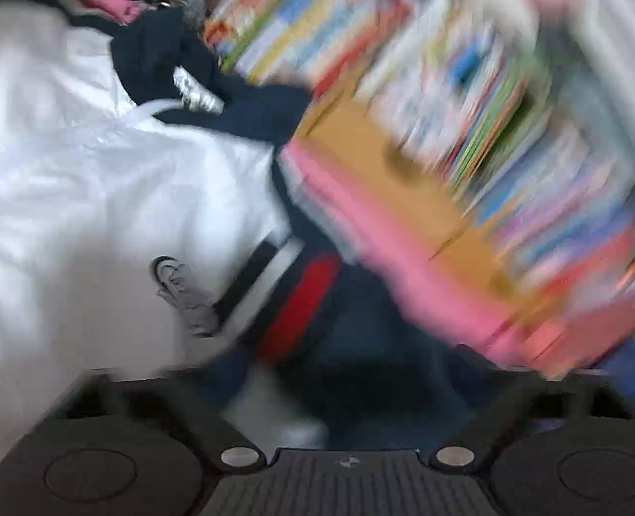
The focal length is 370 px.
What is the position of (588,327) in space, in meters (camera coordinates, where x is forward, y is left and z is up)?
(0.421, -0.389, -0.102)

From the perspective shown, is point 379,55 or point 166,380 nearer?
point 166,380

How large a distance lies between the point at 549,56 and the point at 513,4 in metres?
0.17

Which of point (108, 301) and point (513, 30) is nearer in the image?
point (108, 301)

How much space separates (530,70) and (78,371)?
2.120ft

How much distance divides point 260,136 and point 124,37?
15.5 cm

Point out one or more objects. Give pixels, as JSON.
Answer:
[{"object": "cuff", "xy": [303, 302]}]

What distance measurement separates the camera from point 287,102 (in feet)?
1.00

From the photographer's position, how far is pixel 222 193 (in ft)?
0.72

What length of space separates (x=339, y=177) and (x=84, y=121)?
0.34 m

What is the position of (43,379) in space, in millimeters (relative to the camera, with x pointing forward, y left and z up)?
(93, 93, -40)

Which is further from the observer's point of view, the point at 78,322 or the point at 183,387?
the point at 78,322

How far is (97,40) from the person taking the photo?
0.745 feet

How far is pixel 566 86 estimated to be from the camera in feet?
1.47

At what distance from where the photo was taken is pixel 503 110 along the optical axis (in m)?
0.46

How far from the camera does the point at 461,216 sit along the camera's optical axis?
1.572 feet

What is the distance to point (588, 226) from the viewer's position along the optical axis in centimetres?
48.8

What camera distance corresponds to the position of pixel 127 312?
13.9 centimetres
